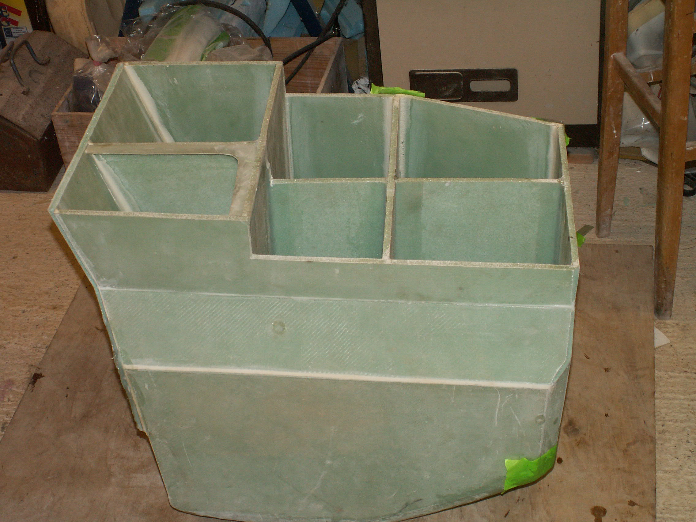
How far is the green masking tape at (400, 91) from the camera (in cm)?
204.5
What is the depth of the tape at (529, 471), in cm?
188.0
